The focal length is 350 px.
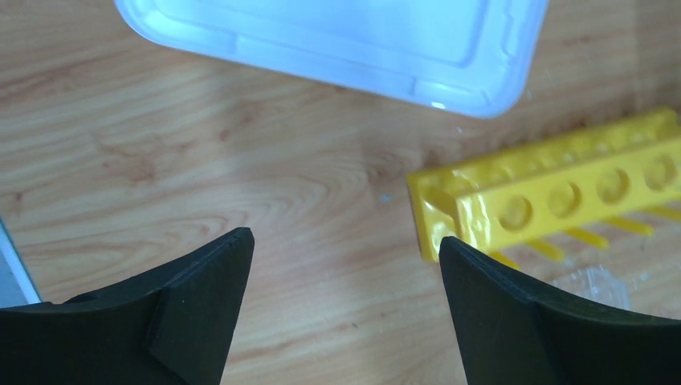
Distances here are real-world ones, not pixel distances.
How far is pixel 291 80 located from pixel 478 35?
148 mm

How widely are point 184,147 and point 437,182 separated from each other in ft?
0.649

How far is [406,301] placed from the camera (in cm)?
31.2

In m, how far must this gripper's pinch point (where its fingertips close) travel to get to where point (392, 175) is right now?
0.146

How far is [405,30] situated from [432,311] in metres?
0.240

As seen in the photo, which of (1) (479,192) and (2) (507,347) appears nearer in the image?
(2) (507,347)

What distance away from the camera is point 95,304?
68 mm

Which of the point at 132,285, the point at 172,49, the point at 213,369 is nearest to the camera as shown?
the point at 132,285

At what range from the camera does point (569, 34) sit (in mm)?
277

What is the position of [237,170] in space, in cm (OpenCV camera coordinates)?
(-8.5, -2.0, 27.0)

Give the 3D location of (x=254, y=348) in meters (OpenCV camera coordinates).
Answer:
(-0.081, 0.135, 0.304)

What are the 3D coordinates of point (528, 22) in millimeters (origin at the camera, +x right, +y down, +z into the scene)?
(140, -133, 264)

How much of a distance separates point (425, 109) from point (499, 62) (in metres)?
0.067

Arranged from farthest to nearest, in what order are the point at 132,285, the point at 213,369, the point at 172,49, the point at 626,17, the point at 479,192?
the point at 626,17
the point at 172,49
the point at 479,192
the point at 213,369
the point at 132,285

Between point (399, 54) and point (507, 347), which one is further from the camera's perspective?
point (399, 54)

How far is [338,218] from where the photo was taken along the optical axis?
0.945 ft

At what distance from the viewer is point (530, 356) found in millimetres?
76

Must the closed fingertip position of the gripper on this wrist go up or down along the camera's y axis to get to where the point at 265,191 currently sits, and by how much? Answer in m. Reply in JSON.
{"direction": "up", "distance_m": 0.022}

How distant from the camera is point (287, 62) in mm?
250

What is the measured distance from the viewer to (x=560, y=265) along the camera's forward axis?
322mm

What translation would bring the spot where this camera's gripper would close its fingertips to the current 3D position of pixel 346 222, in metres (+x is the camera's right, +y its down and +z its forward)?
(0.001, 0.004, 0.140)

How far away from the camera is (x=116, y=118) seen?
0.252 metres

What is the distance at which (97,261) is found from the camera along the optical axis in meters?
0.273

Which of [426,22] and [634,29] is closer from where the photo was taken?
[426,22]

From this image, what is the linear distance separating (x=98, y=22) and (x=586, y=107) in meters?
0.384

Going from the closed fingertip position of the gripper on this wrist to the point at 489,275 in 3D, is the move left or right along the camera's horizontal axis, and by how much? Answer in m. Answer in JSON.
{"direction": "right", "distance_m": 0.041}
